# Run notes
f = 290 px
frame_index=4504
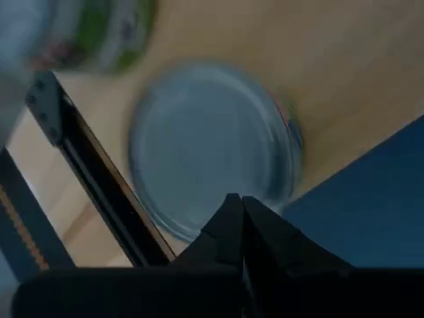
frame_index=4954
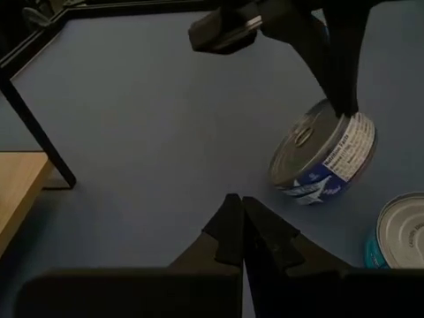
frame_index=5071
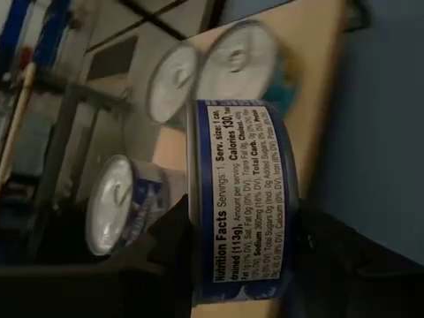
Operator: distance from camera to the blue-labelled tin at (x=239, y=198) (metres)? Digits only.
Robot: 0.081
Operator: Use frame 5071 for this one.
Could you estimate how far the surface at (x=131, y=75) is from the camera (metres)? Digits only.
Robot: 2.568
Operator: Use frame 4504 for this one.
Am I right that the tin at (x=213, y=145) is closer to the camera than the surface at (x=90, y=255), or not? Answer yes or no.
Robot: yes
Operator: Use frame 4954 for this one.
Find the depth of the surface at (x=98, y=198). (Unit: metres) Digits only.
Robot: 0.270
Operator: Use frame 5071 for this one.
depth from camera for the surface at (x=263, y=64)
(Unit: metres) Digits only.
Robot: 0.191
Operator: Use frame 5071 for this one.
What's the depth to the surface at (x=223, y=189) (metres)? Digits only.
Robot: 0.081
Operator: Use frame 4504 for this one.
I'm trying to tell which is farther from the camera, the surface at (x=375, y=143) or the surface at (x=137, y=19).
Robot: surface at (x=137, y=19)
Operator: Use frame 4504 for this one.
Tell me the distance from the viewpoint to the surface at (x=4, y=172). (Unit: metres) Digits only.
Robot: 2.175
